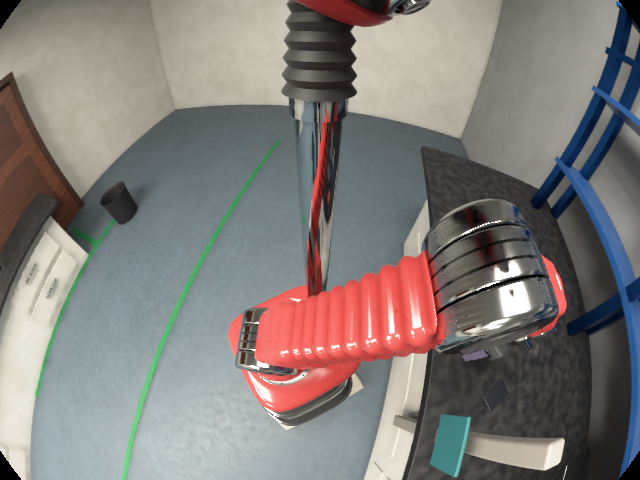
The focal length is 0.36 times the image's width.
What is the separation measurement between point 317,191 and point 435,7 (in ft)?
11.44

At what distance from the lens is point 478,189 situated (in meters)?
1.03

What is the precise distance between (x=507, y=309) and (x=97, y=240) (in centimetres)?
310.7

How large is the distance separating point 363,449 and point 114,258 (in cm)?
262.4

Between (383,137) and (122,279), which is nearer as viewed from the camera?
(122,279)

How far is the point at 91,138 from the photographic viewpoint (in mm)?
2080

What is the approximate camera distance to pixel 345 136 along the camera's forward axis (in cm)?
277.1

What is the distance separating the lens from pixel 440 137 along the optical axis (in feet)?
9.74

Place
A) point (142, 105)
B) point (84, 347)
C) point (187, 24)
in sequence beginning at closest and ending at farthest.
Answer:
point (84, 347), point (187, 24), point (142, 105)

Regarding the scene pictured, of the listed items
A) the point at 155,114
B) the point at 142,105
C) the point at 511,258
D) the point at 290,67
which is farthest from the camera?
the point at 155,114

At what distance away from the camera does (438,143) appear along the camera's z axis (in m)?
2.84

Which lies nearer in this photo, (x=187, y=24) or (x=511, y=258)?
(x=511, y=258)

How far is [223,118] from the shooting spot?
10.454 ft

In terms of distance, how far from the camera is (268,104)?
3.44 m

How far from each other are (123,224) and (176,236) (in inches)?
34.69

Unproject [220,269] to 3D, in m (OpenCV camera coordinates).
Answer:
(-0.761, 0.226, 1.645)

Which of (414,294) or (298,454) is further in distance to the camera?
(298,454)

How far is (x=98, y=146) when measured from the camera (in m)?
2.27

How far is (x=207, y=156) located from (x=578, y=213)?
3.63 meters

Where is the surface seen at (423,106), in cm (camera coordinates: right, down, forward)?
(155.9, -201.1, 283.3)

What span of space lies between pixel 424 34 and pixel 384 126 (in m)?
1.54

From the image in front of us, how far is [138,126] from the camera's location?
9.742 ft

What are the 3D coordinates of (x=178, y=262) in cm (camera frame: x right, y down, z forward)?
(-117.4, 18.7, 166.3)
